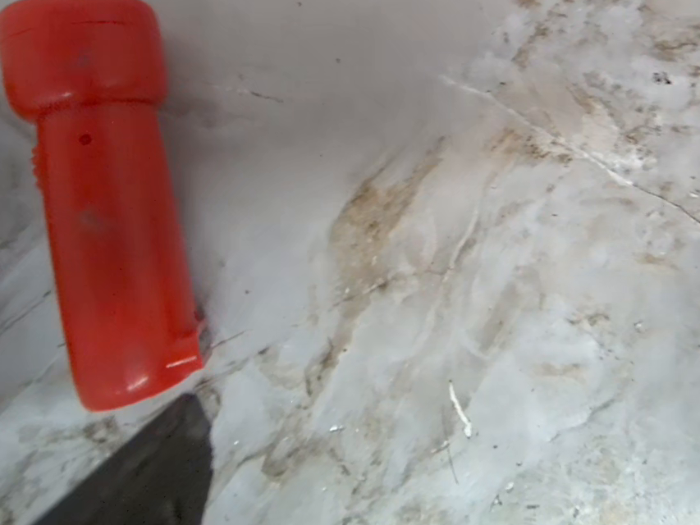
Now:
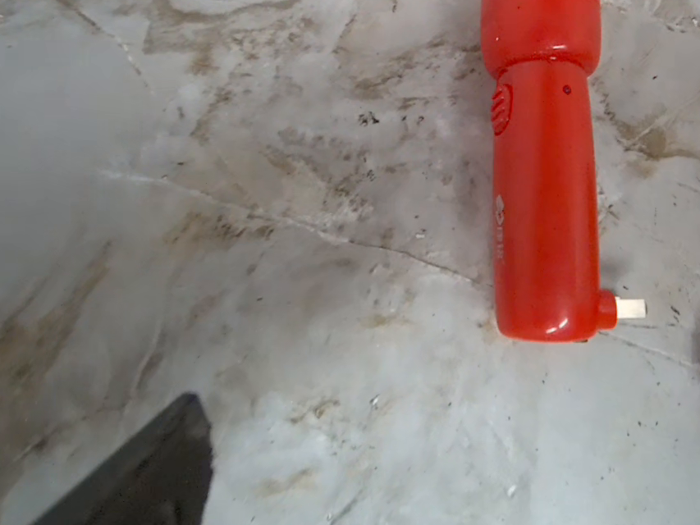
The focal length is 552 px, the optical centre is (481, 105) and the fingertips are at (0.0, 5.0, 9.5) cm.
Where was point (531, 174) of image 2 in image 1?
out of view
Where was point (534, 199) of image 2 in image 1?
out of view
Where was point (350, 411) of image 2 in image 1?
[618, 327]
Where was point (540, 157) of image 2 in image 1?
out of view
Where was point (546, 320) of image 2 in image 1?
out of view
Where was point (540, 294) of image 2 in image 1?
out of view
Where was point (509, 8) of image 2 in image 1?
out of view
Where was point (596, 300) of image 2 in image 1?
out of view
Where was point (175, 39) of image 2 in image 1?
out of view
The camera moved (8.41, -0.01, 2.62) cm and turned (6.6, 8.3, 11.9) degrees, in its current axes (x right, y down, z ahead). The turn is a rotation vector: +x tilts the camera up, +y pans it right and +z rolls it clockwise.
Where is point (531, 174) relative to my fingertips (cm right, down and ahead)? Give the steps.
Match in image 1: out of view, so can't triangulate
Estimated depth ≈ 18.4 cm
Right of the camera = (x - centre x) * depth / focal length = (531 - 481) * 18.4 / 552 = 1.7 cm
Down from the camera = (y - centre y) * depth / focal length = (174 - 105) * 18.4 / 552 = 2.3 cm
From the fingertips = (right, down, depth) - fingertips = (1.7, 2.3, 18.4) - (0.0, 5.0, 9.5) = (1.7, -2.7, 8.9) cm
Between the fingers? no
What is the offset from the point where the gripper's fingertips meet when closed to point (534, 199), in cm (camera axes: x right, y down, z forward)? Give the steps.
Match in image 1: out of view, so can't triangulate
Estimated depth ≈ 18.2 cm
Right of the camera ≈ 1.7 cm
Down from the camera ≈ 2.9 cm
From the fingertips = (right, down, depth) - fingertips = (1.7, 2.9, 18.2) - (0.0, 5.0, 9.5) = (1.7, -2.1, 8.7) cm
Between the fingers? no
